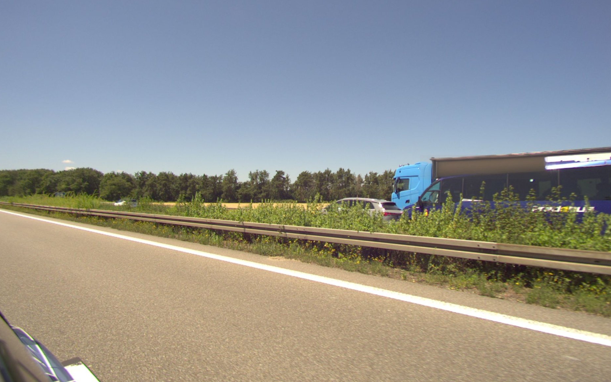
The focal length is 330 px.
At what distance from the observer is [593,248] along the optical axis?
4439 millimetres

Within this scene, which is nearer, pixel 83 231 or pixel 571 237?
pixel 571 237

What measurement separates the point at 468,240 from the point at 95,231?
46.0 feet

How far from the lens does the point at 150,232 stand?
39.6 ft

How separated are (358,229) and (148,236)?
8041 millimetres

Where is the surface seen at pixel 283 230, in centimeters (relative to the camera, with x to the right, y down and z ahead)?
(-56, 97, 823)

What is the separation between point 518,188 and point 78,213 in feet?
73.3

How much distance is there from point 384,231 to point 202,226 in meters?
6.37

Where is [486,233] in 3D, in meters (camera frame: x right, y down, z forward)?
(2.91, 0.67, 5.32)

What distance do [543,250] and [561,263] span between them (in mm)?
270

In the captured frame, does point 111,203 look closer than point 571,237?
No

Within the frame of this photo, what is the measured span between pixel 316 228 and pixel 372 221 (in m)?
1.38

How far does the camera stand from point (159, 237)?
1144cm

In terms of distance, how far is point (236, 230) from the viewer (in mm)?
9462

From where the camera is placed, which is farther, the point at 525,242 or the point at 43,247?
the point at 43,247

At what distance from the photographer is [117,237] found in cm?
1156

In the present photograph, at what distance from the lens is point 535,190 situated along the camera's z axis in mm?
5895

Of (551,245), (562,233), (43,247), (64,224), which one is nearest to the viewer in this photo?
(551,245)

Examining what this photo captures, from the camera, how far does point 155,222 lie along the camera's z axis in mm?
13039

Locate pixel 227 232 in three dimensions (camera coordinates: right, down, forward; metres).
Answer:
(-2.50, 1.28, 10.48)

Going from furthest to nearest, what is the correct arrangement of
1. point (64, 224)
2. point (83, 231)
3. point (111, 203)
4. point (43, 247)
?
1. point (111, 203)
2. point (64, 224)
3. point (83, 231)
4. point (43, 247)

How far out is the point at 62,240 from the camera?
10.8m

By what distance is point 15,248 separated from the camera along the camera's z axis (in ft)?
30.3
